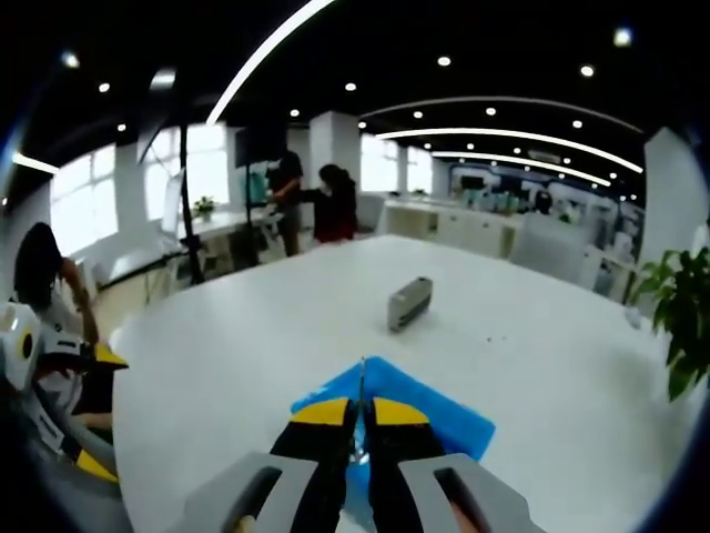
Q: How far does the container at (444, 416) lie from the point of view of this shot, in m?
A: 0.20 meters
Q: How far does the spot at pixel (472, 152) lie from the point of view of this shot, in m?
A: 4.51 meters
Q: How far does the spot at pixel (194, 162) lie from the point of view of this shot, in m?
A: 2.89 meters
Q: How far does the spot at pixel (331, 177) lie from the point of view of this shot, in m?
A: 1.71 meters
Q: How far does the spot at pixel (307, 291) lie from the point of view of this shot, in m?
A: 0.56 meters
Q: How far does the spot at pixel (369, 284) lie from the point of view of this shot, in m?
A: 0.59 meters
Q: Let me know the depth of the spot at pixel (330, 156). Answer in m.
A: 3.27 meters
